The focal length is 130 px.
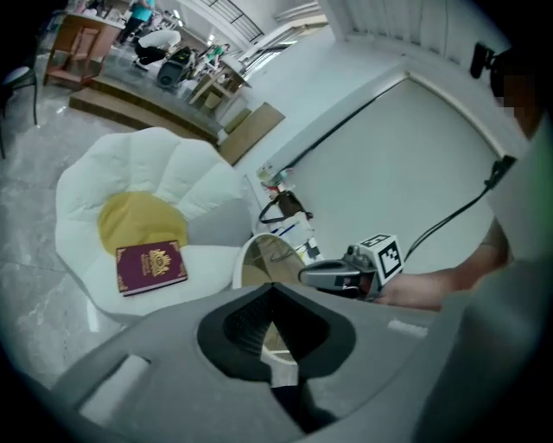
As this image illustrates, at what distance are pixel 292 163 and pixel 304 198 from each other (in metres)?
0.459

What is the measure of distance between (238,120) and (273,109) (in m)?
0.643

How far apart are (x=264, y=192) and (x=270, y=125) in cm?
83.8

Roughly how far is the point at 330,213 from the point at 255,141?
3.767ft

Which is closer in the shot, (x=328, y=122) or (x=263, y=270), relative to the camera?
(x=263, y=270)

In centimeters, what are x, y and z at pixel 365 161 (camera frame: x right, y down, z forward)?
(80.6, -51.3, 96.5)

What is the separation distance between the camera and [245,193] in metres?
1.072

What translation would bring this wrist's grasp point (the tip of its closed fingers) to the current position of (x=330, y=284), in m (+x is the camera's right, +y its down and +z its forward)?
(0.084, 0.055, 0.085)

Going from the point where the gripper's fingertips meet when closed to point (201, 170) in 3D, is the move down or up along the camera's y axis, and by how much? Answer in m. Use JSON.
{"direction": "up", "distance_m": 0.314}

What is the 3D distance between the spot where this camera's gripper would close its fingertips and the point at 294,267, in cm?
84.1

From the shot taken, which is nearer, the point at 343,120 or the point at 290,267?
the point at 290,267

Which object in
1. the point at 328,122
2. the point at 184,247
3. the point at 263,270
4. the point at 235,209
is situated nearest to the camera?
the point at 184,247

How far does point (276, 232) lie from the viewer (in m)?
1.049

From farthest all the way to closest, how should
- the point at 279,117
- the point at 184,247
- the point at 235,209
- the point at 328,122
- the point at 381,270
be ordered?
1. the point at 279,117
2. the point at 328,122
3. the point at 235,209
4. the point at 184,247
5. the point at 381,270

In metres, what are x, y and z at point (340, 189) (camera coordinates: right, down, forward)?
(0.573, -0.258, 1.065)

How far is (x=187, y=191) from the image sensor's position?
2.013 ft

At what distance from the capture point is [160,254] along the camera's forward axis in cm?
35.0

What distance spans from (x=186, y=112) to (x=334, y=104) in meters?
1.794

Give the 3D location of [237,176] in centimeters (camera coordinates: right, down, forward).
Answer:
(-22.3, -25.1, 73.9)

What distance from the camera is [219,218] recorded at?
622 millimetres

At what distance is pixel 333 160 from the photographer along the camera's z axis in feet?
3.755

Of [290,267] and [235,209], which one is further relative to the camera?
[290,267]

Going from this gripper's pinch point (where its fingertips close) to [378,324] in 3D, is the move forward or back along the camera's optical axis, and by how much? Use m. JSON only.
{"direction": "back", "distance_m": 0.065}

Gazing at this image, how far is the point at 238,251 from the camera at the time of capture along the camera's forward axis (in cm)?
57.5

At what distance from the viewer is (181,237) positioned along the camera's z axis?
0.529 metres

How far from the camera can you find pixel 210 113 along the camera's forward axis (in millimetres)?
1819

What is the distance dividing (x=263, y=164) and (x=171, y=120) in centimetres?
129.4
